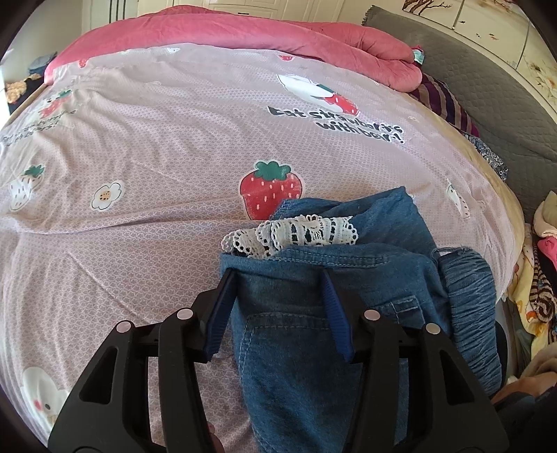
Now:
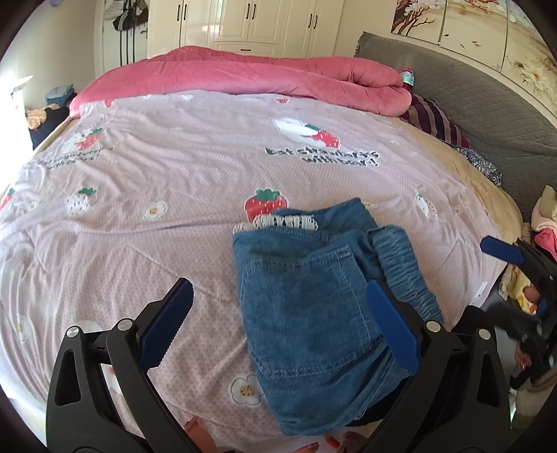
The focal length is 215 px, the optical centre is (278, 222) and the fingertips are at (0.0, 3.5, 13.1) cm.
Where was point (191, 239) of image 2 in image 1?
[155, 247]
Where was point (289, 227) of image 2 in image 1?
[316, 243]
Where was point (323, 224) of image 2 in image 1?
[364, 229]
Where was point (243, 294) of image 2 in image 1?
[244, 363]
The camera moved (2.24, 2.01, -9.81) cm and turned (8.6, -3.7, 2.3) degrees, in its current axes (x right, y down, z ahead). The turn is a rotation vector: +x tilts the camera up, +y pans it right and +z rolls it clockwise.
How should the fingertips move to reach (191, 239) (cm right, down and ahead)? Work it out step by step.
In image 1: (155, 247)
Lens distortion: large, but it has little effect on this depth
Without the rotation = (155, 247) rotated by (-8.6, 3.7, -2.3) degrees = (171, 284)
Parallax in y = 284 − 239 = 45 px
Pixels from centre = 284 − 222 = 62 px
Depth = (focal length × move down − pixels from centre × move ahead) / parallax = (215 × 2.01 − 62 × (-9.81)) / 45 = (432.15 − (-608.22)) / 45 = 1040.37 / 45 = 23.1 cm
Right of the camera ≈ -9.9 cm
Down from the camera ≈ 2.0 cm
Offset = (right, down, depth) − fingertips = (-9.9, 2.0, 23.1) − (0.0, 3.5, 13.1) = (-9.9, -1.5, 10.0) cm
Would the fingertips close on that exact spot? no
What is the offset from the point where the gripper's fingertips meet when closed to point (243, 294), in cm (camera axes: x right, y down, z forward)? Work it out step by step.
In image 1: (244, 363)
Lens distortion: too large to triangulate
Depth ≈ 17.1 cm
Right of the camera ≈ -2.9 cm
Down from the camera ≈ 6.1 cm
Offset = (right, down, depth) − fingertips = (-2.9, 6.1, 17.1) − (0.0, 3.5, 13.1) = (-2.9, 2.6, 4.0) cm
Would the fingertips close on that exact spot? no
